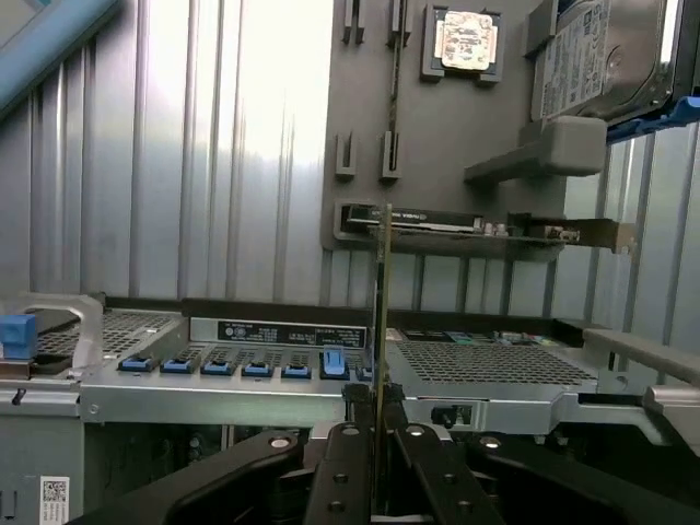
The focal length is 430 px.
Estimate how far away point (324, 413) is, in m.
0.201
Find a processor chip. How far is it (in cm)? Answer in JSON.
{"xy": [470, 35], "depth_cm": 33.4}
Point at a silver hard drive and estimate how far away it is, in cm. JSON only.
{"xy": [606, 68], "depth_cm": 25.9}
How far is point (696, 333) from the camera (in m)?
0.393
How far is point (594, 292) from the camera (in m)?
0.383
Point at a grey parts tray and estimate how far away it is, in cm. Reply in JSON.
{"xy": [461, 120], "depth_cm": 35.3}
